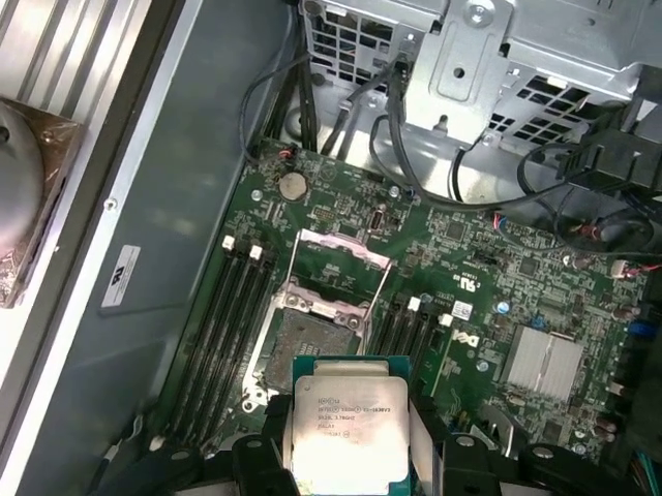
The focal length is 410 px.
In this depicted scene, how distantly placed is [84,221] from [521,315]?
277mm

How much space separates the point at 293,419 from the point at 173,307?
146mm

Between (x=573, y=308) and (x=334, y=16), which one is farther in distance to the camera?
(x=573, y=308)

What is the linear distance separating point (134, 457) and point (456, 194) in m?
0.300

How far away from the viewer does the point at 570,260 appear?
296 millimetres

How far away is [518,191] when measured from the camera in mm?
313

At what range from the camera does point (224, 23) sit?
19.2 centimetres

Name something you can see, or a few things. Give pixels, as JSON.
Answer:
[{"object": "cpu cover", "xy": [348, 261]}]

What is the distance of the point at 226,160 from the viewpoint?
0.268 metres

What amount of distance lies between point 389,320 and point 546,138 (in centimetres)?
17.4

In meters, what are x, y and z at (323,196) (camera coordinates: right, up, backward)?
(-0.004, 0.041, -0.303)

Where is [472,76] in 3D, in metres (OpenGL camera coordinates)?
(0.078, 0.096, -0.222)

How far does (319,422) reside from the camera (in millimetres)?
153

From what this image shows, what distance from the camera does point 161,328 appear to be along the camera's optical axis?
26.2 centimetres

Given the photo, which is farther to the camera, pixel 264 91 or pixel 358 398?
pixel 264 91

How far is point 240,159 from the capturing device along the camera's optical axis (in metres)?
0.298

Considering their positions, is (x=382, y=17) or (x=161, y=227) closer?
(x=161, y=227)

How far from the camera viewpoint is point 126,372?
0.777 ft
